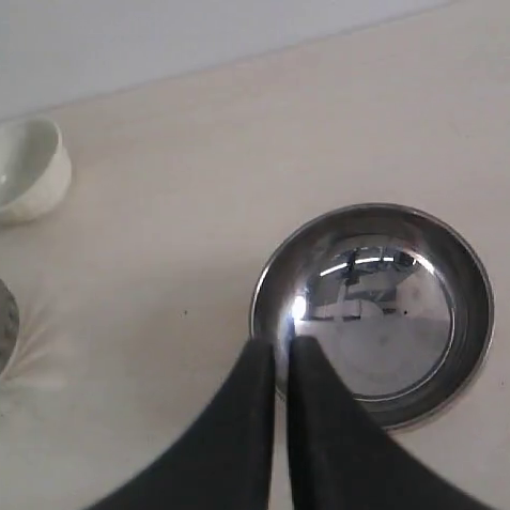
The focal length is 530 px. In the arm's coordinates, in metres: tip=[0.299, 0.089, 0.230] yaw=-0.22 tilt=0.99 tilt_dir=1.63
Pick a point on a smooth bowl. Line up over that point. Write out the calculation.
Smooth bowl: at (390, 310)
Spot straight below the gripper: (428, 499)
Error right in the picture ≈ -0.004 m
Error up in the picture ≈ 0.105 m
Picture right, in the arm's axes = (cos(yaw), sin(yaw)) = (cos(-0.22), sin(-0.22)) = (0.976, -0.218)
Picture up, in the arm's axes = (-sin(yaw), cos(yaw)) = (0.218, 0.976)
Move = error right × picture right + error up × picture up = -0.004 × (0.976, -0.218) + 0.105 × (0.218, 0.976) = (0.019, 0.103) m
Target = tip + move = (0.299, 0.089) + (0.019, 0.103) = (0.318, 0.192) m
Distance to move = √(0.019² + 0.103²) = 0.105 m
Lined up already (within 0.02 m)? 0.105 ≥ 0.02, so no
